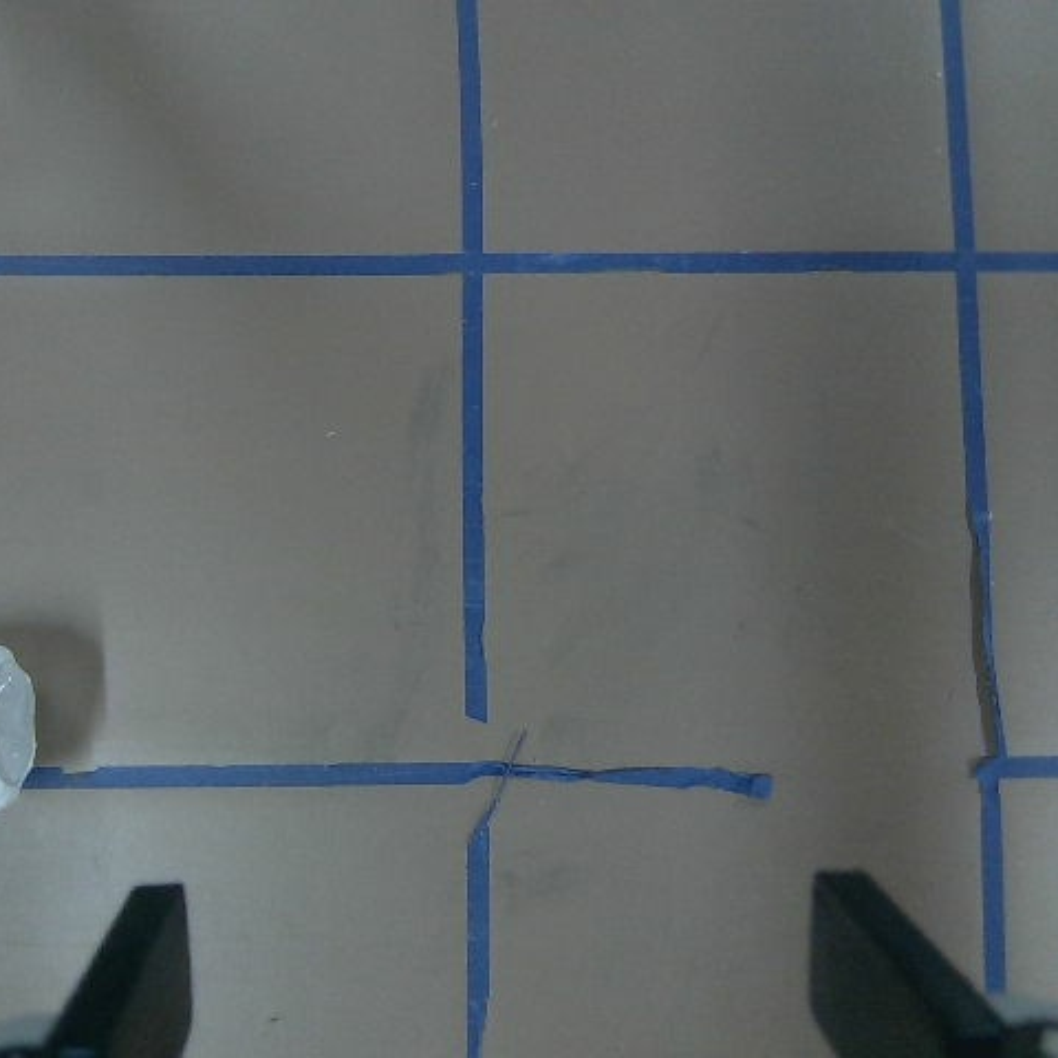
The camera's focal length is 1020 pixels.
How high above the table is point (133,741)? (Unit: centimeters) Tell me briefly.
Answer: Its height is 0.0 centimeters.
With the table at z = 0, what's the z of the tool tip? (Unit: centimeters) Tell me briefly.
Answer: The tips are 31.4 centimeters up.
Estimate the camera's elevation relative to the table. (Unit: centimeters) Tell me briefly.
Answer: The camera is at 47.7 centimeters.
